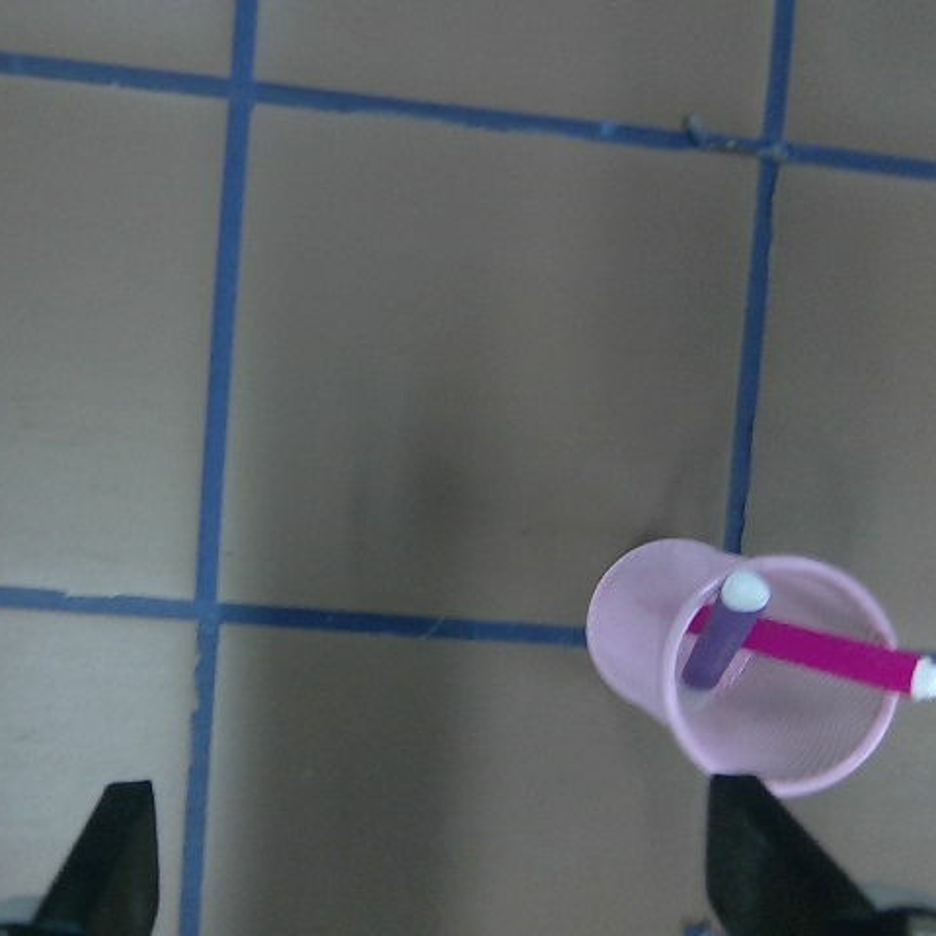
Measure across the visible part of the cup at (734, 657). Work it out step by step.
True size: about 12.4 cm
Edges: (590, 611), (894, 709)
Apparent size = sqrt((894 - 590)^2 + (709 - 611)^2) = 319 px
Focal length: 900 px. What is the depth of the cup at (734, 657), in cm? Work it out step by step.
Distance = focal length * true size / apparent size = 900 * 12.4 / 319 = 35.0 cm
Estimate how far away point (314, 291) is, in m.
0.411
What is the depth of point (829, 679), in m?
0.370
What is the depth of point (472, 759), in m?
0.423
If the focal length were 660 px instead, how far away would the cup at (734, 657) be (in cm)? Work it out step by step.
Distance = focal length * true size / apparent size = 660 * 12.4 / 319 = 25.7 cm
